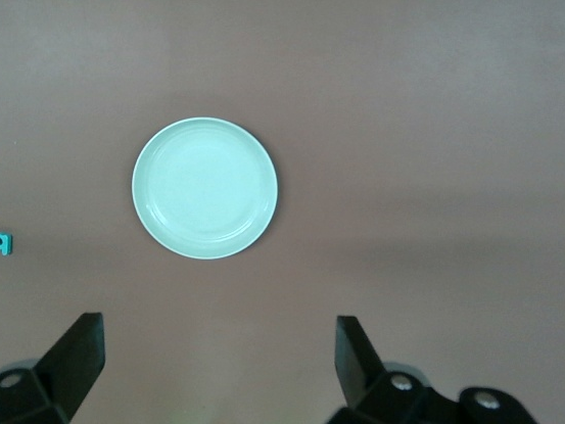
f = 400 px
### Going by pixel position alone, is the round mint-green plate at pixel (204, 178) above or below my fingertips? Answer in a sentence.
In the 2D image, the round mint-green plate at pixel (204, 178) is above the fingertips.

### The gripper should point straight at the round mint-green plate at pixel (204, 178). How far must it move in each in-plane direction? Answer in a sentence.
The planar move that aligns the end effector with the round mint-green plate is 48 mm to the left and 17 mm up.

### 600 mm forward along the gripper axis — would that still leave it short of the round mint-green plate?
No

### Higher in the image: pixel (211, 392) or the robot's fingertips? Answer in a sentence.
In the image, the robot's fingertips appear higher than pixel (211, 392).

